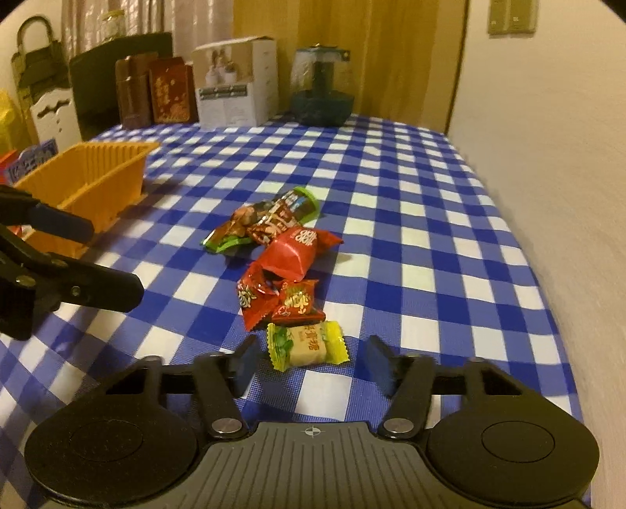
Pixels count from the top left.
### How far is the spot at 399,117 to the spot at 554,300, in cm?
approx. 54.2 cm

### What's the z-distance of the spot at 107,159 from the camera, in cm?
approx. 32.7 cm

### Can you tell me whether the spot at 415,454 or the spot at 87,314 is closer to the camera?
the spot at 415,454

